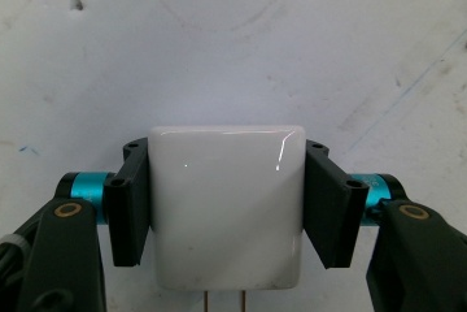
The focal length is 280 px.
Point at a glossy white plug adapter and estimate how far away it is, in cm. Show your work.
Location: (226, 181)
Edge pixels: (152, 208), (301, 208)
Apparent size = 301 - 152 = 149 px
Physical size ~ 4.0 cm
Distance from the camera = focal length * physical size / apparent size = 280 * 4.0 / 149 = 7.5 cm
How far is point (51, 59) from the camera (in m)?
0.107
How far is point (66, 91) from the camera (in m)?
0.108
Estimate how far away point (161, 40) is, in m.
0.106
